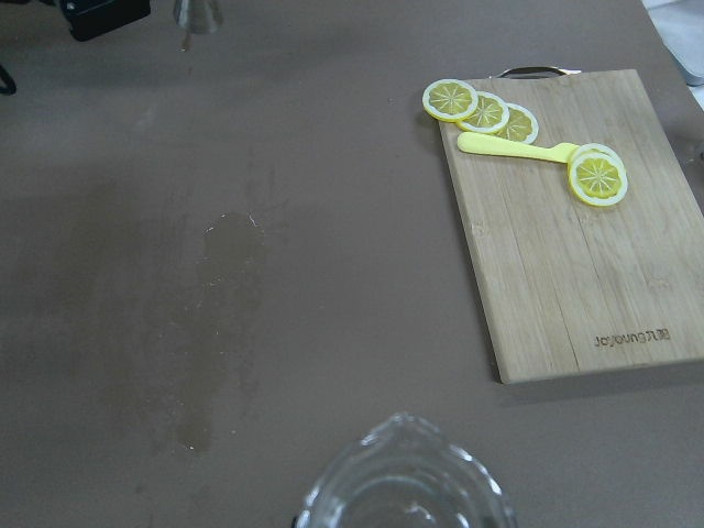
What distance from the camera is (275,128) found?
1.779 feet

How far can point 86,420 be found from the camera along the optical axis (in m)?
0.411

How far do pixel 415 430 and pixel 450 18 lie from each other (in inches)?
19.28

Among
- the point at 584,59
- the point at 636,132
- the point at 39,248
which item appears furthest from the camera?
the point at 584,59

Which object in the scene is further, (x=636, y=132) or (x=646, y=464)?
(x=636, y=132)

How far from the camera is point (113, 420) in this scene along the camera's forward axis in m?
0.412

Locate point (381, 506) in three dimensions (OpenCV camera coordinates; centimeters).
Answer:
(2.1, 18.8, 39.2)

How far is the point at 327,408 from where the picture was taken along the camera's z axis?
42.5 centimetres

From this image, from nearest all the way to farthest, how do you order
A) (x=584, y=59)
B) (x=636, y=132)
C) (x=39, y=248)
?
(x=39, y=248) < (x=636, y=132) < (x=584, y=59)

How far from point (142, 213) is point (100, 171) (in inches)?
2.71

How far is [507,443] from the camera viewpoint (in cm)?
42.1

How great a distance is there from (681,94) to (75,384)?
0.698m

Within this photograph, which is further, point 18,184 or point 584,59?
point 584,59

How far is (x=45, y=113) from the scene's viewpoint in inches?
21.04

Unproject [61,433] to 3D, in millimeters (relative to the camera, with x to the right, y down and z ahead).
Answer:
(-234, 137, 406)

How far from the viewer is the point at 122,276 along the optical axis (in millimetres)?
464

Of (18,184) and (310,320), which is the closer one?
(310,320)

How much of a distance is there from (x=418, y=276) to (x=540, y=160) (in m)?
0.181

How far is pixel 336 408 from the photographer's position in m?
0.425

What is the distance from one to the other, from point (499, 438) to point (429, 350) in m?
0.092

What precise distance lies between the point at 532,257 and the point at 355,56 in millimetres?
309

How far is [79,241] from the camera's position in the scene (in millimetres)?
476

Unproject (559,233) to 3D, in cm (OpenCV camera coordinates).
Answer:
(19.7, -2.7, 48.7)
